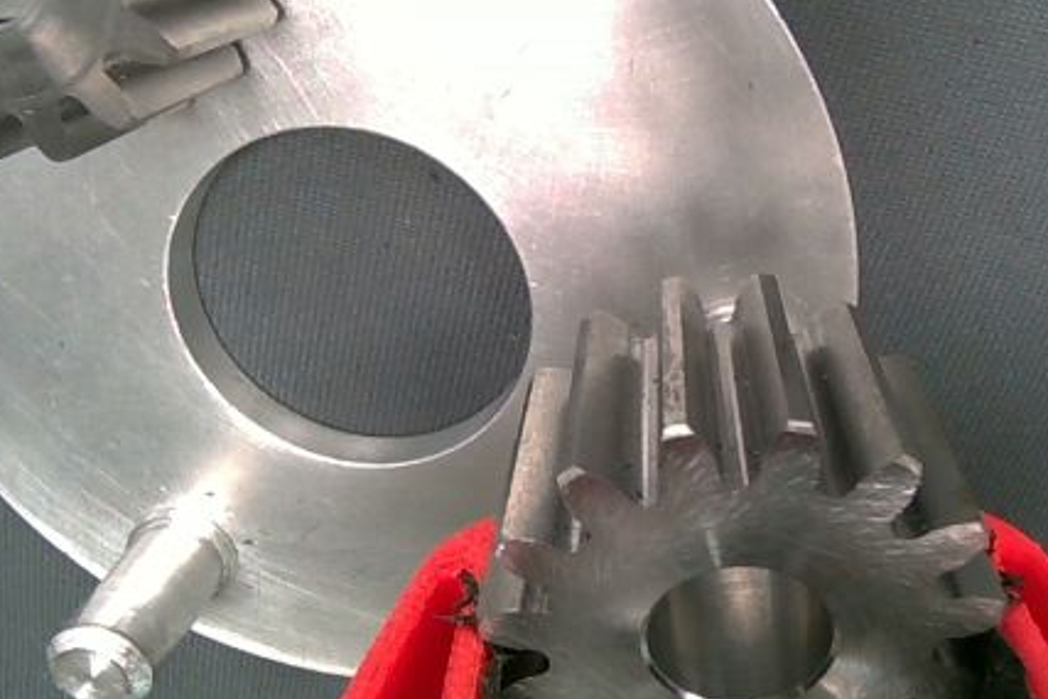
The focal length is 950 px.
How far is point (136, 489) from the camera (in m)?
0.14
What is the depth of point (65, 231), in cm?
12.4
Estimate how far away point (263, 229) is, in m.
0.13
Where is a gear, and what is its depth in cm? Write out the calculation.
Position in the image: (737, 565)
Edge pixels: (507, 647), (946, 449)
Apparent span = sqrt((946 - 507)**2 + (647 - 449)**2) = 482 px
Physical span ~ 3.9 cm
Distance from the camera = focal length * physical span / apparent span = 950 * 3.9 / 482 = 7.7 cm
